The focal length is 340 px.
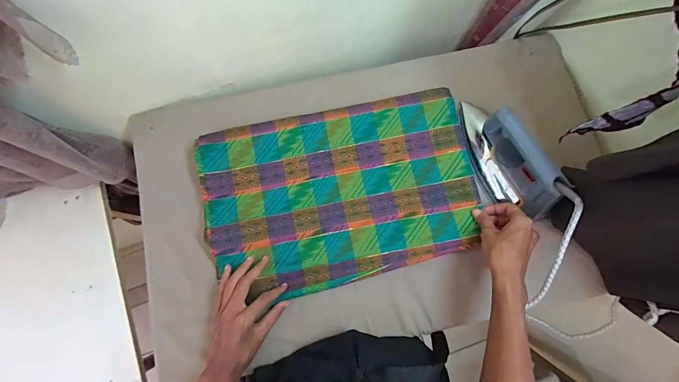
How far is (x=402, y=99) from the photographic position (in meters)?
0.592

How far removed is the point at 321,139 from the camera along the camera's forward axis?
58.0 cm

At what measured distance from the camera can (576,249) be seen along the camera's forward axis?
0.562 meters

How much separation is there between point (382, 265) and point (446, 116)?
273 millimetres

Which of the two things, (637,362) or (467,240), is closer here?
(467,240)

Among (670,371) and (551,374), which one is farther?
(551,374)

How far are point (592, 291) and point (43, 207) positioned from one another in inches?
41.46

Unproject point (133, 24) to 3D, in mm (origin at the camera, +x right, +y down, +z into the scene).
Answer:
(-281, -227, 462)

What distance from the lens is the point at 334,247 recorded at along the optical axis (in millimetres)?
547

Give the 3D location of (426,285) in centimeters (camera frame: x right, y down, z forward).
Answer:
(14.2, 15.3, 54.9)

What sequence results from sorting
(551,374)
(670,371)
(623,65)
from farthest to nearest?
(551,374), (670,371), (623,65)

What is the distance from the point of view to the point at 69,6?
0.390 meters

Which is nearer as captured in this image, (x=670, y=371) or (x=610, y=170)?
(x=610, y=170)

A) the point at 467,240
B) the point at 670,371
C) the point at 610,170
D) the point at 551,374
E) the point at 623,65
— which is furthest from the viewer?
the point at 551,374

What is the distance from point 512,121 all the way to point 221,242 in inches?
18.84

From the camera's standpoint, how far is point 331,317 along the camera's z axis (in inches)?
21.65

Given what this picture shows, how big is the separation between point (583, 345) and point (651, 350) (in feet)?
0.638

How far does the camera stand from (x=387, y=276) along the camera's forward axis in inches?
21.92

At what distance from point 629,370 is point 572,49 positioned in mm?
723

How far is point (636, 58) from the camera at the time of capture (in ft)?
1.946

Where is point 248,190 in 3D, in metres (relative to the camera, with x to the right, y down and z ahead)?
(-0.151, 0.000, 0.562)

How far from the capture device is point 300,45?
591 mm

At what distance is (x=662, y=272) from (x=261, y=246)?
0.572 metres
